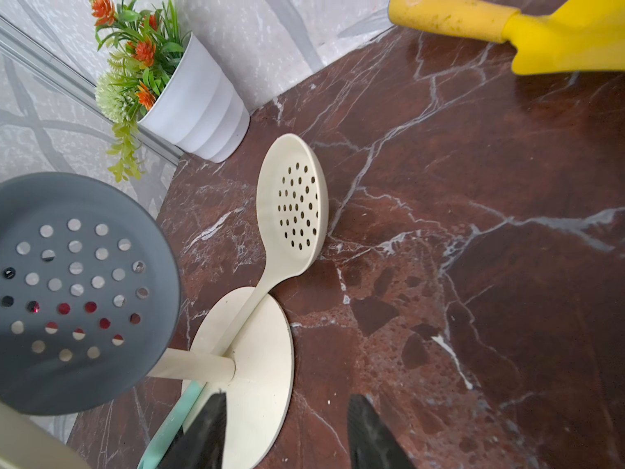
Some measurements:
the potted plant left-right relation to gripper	Left
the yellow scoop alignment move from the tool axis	Right by 16 centimeters; up by 12 centimeters
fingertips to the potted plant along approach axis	30 centimeters
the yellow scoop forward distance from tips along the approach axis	11 centimeters
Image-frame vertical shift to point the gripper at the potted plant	Up
